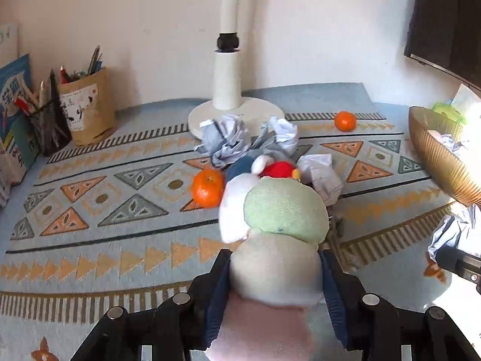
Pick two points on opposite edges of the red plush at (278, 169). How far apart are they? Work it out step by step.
Actual size ≈ 2.9 cm
Edges: (263, 169), (294, 169)
Apparent size = 294 − 263 = 31 px
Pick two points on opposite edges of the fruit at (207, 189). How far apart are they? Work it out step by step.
Actual size ≈ 3.8 cm
Edges: (207, 168), (207, 207)
Apparent size = 207 − 168 = 39 px
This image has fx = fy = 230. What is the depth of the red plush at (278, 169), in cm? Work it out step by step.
Depth = focal length × actual size ÷ apparent size = 230 × 2.9 ÷ 31 = 21.5 cm
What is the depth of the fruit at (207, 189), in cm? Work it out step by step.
Depth = focal length × actual size ÷ apparent size = 230 × 3.8 ÷ 39 = 22.4 cm
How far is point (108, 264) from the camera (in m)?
0.166
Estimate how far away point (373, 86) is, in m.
0.497
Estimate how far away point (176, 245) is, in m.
0.193
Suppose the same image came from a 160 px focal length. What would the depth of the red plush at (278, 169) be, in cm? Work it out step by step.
Depth = focal length × actual size ÷ apparent size = 160 × 2.9 ÷ 31 = 15.0 cm
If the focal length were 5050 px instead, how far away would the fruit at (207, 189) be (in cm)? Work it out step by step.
Depth = focal length × actual size ÷ apparent size = 5050 × 3.8 ÷ 39 = 492.1 cm
